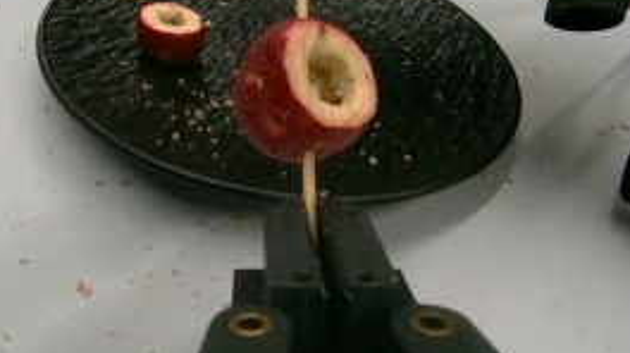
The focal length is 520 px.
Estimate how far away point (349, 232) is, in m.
0.091
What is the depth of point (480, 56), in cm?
24.4
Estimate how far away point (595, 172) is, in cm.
22.6
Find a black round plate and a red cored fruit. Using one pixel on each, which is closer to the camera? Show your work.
Black round plate: pixel (158, 108), depth: about 19.8 cm
Red cored fruit: pixel (304, 87), depth: about 8.5 cm
Compare the depths: 8.5 < 19.8
Closer to the camera: red cored fruit
